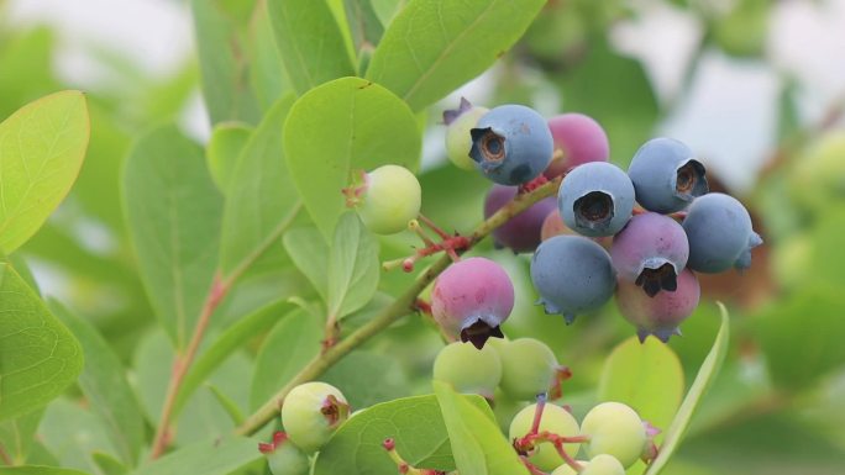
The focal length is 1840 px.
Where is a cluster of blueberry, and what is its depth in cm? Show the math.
Position in the image: (591, 222)
Edges: (450, 158), (749, 254)
Size in pixels = √((749 − 450)² + (254 − 158)²) = 314 px
Real size ≈ 5.1 cm
Depth = focal length × real size / size in pixels = 1840 × 5.1 / 314 = 29.9 cm
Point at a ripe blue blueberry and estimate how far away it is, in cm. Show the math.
Position in the image: (572, 275)
Edges: (535, 252), (609, 297)
Size in pixels = √((609 − 535)² + (297 − 252)²) = 87 px
Real size ≈ 1.4 cm
Depth = focal length × real size / size in pixels = 1840 × 1.4 / 87 = 29.6 cm
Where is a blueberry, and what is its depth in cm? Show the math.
Position in the image: (472, 300)
Edges: (462, 341), (483, 258)
Size in pixels = √((483 − 462)² + (341 − 258)²) = 86 px
Real size ≈ 1.4 cm
Depth = focal length × real size / size in pixels = 1840 × 1.4 / 86 = 30.0 cm
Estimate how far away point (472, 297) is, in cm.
29.3
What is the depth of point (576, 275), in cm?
29.6
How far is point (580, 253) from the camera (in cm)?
29.7
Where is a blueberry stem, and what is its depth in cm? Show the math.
Position in the image: (390, 310)
Edges: (237, 433), (561, 177)
Size in pixels = √((561 − 237)² + (433 − 177)²) = 413 px
Real size ≈ 7.0 cm
Depth = focal length × real size / size in pixels = 1840 × 7.0 / 413 = 31.2 cm
